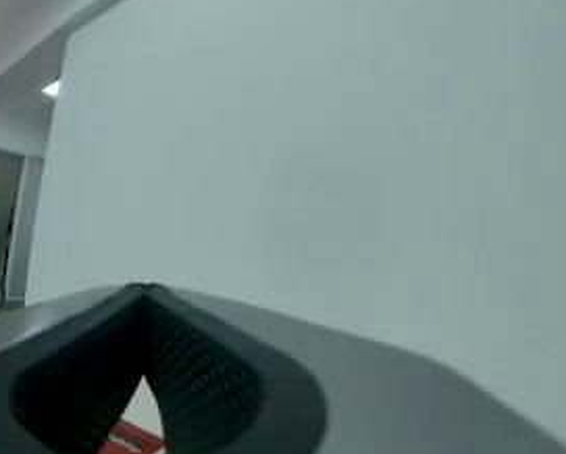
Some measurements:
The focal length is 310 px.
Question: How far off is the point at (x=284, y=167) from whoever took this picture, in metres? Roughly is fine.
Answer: Looks like 0.60 meters.

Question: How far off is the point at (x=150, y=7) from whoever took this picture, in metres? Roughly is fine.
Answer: Looks like 0.76 meters.

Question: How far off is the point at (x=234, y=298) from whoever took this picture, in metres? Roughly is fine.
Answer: Looks like 0.62 meters.

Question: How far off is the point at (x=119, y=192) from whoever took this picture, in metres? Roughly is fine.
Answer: Looks like 0.76 meters.

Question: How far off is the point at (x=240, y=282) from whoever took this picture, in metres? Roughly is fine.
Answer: Looks like 0.62 meters.

